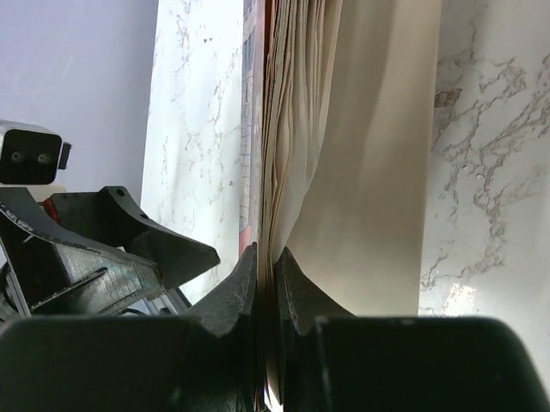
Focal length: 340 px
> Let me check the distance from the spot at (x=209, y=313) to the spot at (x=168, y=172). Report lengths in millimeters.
445
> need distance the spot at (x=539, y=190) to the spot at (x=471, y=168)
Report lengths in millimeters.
31
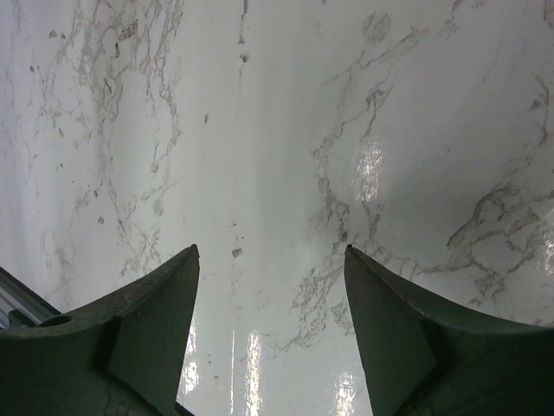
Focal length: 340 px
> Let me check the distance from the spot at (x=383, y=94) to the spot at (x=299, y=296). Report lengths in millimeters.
117
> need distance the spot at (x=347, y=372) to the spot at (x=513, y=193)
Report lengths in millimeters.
123
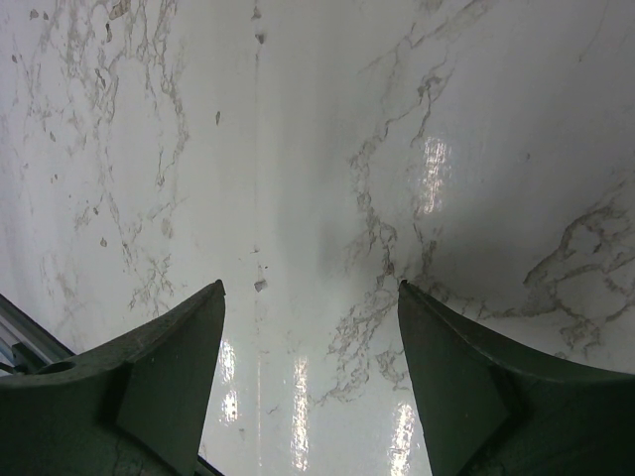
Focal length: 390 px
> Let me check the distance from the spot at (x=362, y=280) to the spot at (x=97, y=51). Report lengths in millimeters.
234
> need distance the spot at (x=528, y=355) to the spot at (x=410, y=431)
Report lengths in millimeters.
105
